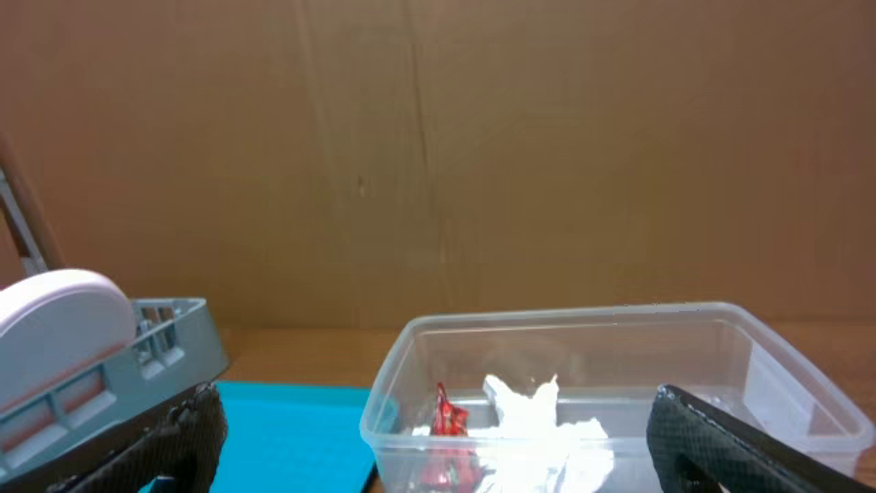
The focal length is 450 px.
Is the teal tray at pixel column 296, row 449 less than 200mm away from the gripper tips or not?
A) No
B) Yes
Answer: A
